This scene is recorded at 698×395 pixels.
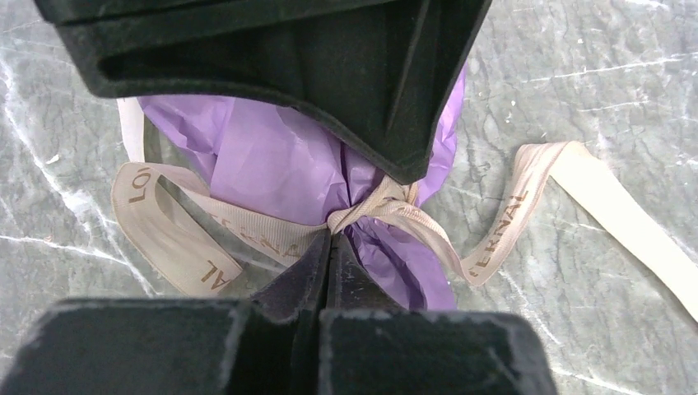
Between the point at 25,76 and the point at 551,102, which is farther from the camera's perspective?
the point at 25,76

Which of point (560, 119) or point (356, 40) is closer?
point (356, 40)

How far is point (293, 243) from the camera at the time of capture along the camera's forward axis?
148mm

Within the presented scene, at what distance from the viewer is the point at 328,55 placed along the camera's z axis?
9.0cm

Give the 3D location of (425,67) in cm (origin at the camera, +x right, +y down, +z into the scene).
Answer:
(2.5, -4.3, 11.5)

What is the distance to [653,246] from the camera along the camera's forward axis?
0.604ft

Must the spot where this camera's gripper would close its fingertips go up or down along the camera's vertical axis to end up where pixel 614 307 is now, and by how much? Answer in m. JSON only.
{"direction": "down", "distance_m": 0.038}

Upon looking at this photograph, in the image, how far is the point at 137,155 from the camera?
0.208 metres

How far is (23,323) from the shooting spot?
196 millimetres

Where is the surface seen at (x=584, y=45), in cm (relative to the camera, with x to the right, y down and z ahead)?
(13.9, -9.0, 20.6)

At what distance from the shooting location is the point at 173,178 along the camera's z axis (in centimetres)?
16.0

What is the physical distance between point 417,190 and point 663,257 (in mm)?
137

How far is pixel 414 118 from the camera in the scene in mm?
127

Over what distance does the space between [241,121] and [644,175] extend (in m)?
0.210

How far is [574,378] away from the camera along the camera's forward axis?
17.5 centimetres

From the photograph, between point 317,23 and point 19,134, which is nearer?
point 317,23

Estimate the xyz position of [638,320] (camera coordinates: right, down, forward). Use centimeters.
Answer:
(14.8, 6.1, 17.8)

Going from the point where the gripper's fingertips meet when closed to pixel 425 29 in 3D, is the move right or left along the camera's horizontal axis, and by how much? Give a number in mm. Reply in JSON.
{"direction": "right", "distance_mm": 29}

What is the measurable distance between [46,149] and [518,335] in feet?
0.898

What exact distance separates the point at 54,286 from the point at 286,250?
0.498 ft

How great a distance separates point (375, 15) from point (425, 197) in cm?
9.7

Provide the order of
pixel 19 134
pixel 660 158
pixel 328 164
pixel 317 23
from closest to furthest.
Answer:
1. pixel 317 23
2. pixel 328 164
3. pixel 660 158
4. pixel 19 134

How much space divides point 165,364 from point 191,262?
0.523ft

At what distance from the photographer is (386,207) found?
15.1 cm

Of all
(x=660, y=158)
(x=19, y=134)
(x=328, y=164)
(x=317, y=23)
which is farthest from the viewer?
(x=19, y=134)

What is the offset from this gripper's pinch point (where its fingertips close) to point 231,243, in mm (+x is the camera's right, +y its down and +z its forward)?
(-58, 7, 48)

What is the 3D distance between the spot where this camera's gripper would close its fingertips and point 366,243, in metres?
0.014
